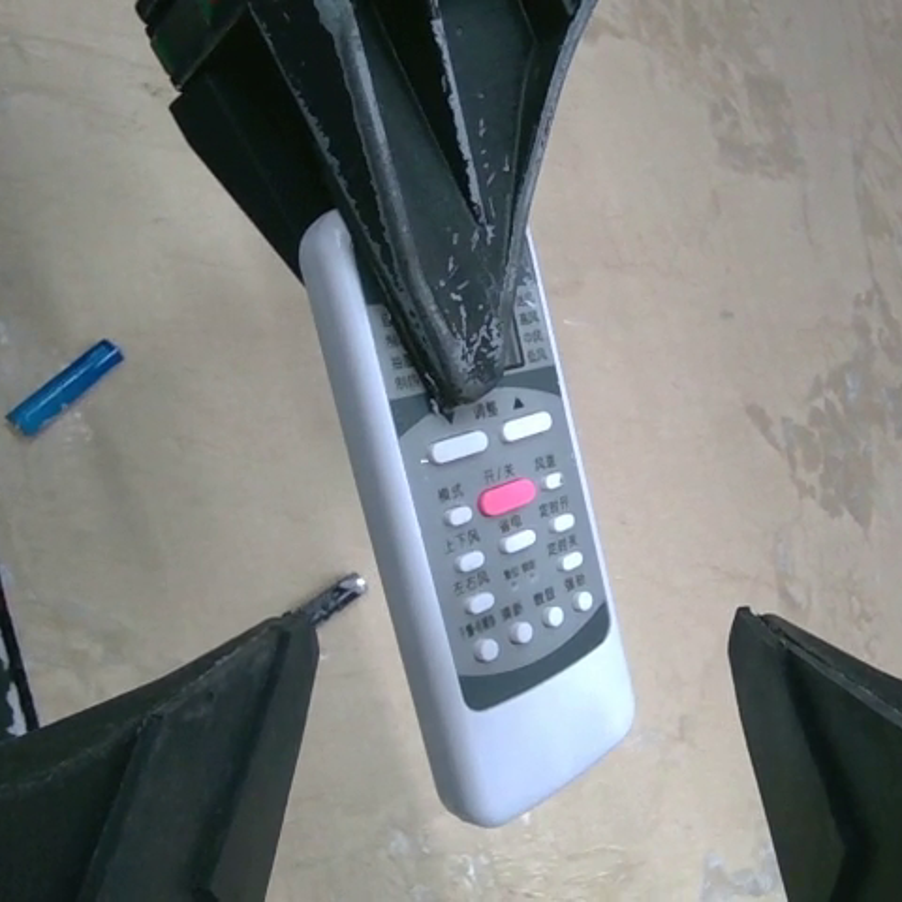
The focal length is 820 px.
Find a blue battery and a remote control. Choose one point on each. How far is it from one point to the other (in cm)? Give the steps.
Blue battery: at (64, 386), depth ≈ 28.1 cm
Remote control: at (502, 566), depth ≈ 17.3 cm
Difference across the image ≈ 16.4 cm
Depth difference = 28.1 − 17.3 = 10.8 cm
Distance = √(difference across the image² + depth difference²) = √(16.4² + 10.8²) = 19.6 cm
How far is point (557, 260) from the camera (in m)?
0.41
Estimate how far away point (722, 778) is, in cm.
40.7
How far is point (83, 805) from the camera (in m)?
0.07
